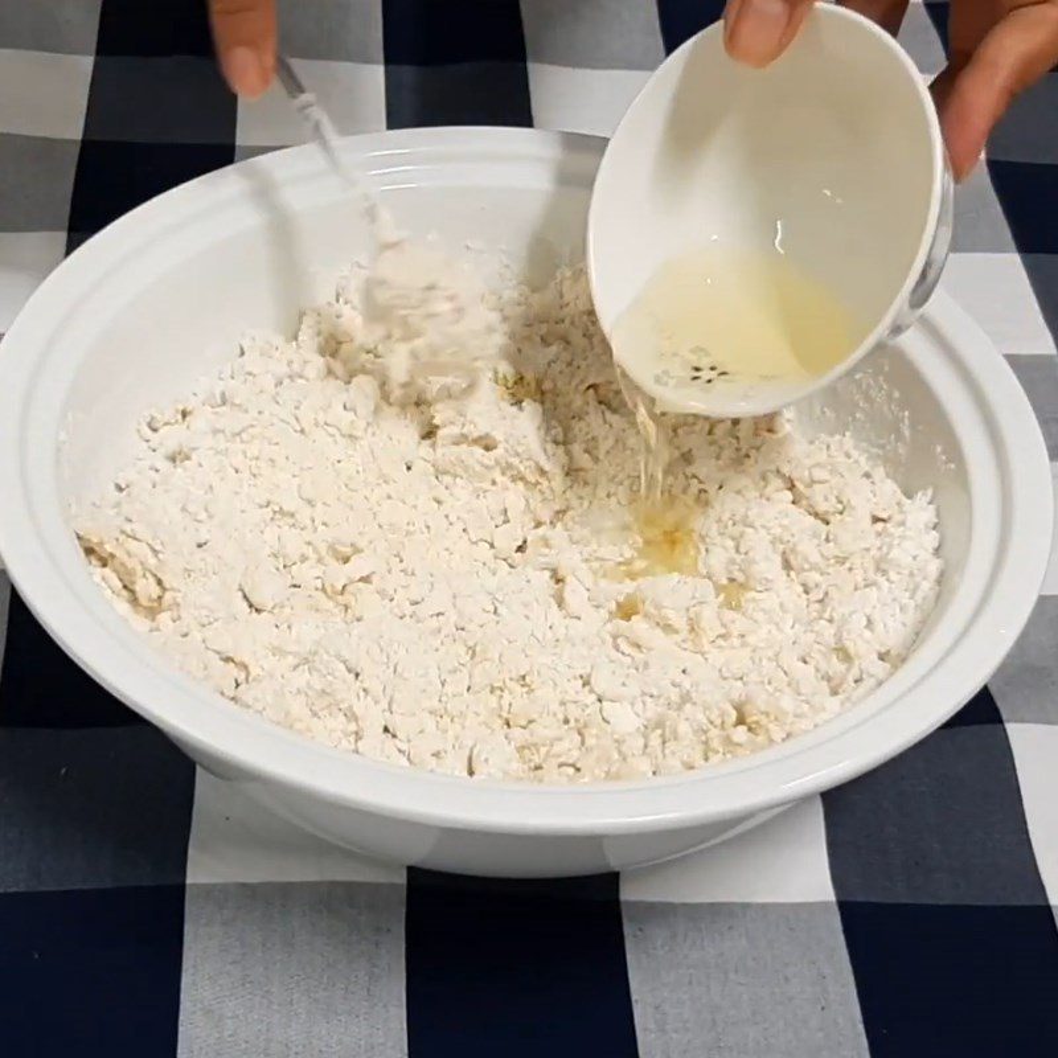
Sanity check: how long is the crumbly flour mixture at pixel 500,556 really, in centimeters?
approximately 24.8 cm
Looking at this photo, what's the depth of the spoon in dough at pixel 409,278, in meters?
approximately 0.638 m
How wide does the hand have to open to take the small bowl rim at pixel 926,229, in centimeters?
approximately 11.8 cm
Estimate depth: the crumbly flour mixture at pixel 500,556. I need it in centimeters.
approximately 63.1 cm
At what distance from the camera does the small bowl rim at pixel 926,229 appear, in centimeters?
approximately 57.2 cm
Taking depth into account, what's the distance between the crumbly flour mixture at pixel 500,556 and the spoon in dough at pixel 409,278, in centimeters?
approximately 8.9 cm
